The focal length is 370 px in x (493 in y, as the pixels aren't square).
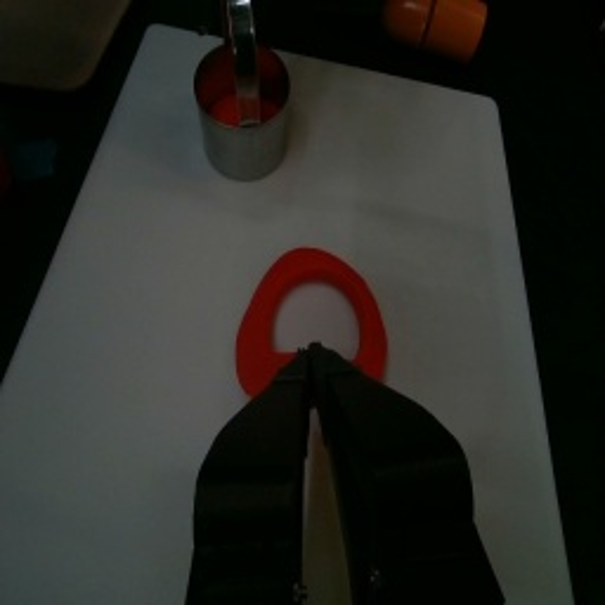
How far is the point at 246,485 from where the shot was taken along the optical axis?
7.1cm

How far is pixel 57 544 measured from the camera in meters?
0.156

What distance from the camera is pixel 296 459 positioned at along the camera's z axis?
0.077 metres

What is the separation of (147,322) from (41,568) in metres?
0.092

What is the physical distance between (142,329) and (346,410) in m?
0.141

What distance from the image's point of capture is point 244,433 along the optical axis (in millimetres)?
85

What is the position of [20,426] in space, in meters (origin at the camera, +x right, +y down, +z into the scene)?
(-0.134, 0.042, 0.172)

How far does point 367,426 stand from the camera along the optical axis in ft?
0.279

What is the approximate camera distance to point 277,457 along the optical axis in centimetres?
7.7

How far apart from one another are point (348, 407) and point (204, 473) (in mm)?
38

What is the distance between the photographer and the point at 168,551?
158 millimetres

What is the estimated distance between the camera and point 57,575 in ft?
0.497

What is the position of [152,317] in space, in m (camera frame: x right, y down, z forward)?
(-0.082, 0.004, 0.199)

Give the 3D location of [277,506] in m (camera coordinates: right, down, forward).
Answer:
(-0.005, 0.028, 0.070)

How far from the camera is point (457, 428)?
7.48 inches
